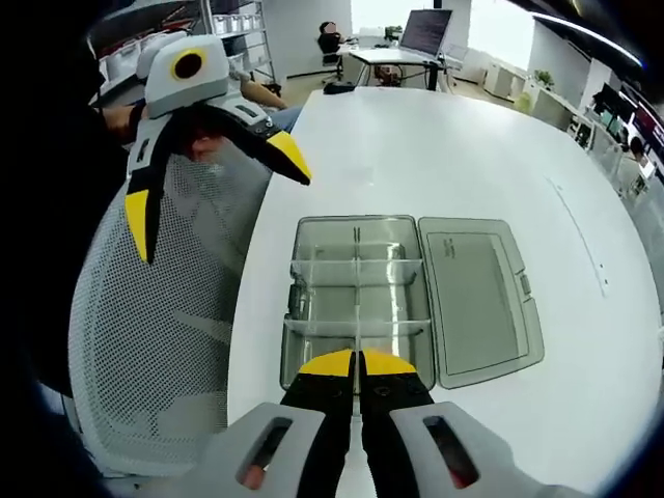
Input: The point at (412, 95) vs the point at (377, 236): is the first one farther from the camera?
Output: yes
Input: So how much further back is the point at (424, 209) than the box seen at (358, 302), then in cm? No need to be exact.
Output: 6 cm
Input: Say how far the point at (268, 343) is from the box seen at (358, 302). (in cm) No need to be exact.
Output: 10 cm
Input: In this picture, how far from the camera is the hinged lid seen at (478, 302) in cm? No need to be exact.
Output: 20 cm
